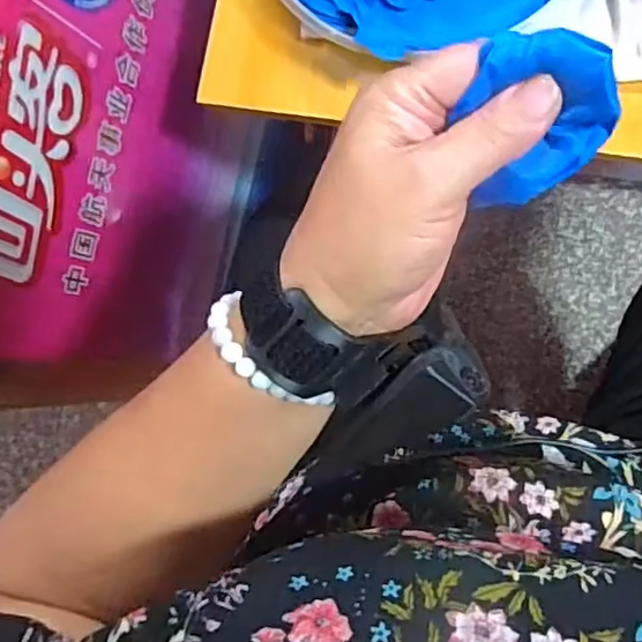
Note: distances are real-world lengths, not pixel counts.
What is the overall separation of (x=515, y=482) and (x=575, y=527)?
35mm

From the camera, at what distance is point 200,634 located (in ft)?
0.72

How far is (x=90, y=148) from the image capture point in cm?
54.3

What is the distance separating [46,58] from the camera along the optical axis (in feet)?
1.61

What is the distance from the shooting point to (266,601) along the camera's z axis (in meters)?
0.22

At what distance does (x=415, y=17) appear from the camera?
41.2 cm

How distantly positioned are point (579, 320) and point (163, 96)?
56.9 cm

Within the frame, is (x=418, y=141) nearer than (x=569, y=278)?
Yes

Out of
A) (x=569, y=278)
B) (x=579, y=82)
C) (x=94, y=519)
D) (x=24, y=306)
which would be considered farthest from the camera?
(x=569, y=278)

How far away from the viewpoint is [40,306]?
0.54 meters

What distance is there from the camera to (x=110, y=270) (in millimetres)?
590

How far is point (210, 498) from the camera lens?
0.31 meters

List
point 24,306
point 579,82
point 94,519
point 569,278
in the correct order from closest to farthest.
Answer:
point 579,82
point 94,519
point 24,306
point 569,278

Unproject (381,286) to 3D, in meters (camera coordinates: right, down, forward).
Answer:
(0.024, -0.012, 0.237)

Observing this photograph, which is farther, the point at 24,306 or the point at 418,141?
the point at 24,306

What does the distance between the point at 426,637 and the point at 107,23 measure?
19.34 inches

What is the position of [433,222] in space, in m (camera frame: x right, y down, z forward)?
(0.041, -0.034, 0.223)

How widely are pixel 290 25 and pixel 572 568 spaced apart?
400 mm

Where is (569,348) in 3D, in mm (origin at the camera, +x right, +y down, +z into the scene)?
(343, 37, 846)

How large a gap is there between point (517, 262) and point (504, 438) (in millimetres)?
533

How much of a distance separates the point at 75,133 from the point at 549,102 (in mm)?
400

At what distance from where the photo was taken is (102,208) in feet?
1.86
